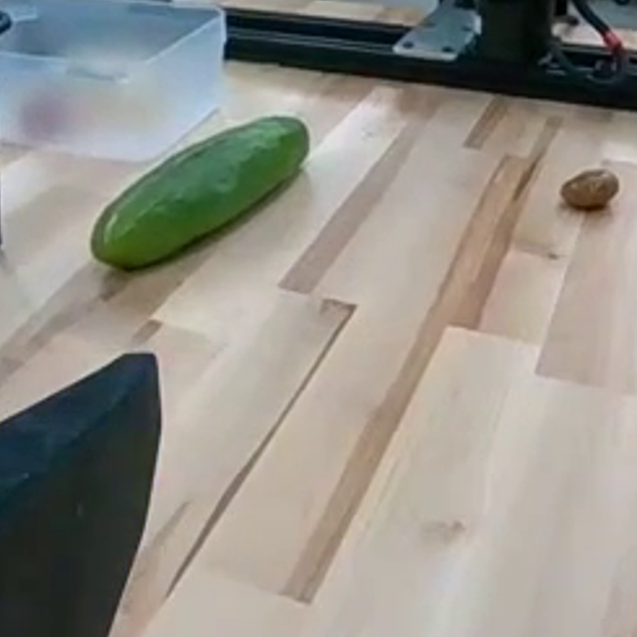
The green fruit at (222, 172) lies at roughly 0.449 meters from the camera.
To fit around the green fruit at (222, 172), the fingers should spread 0.044 meters.
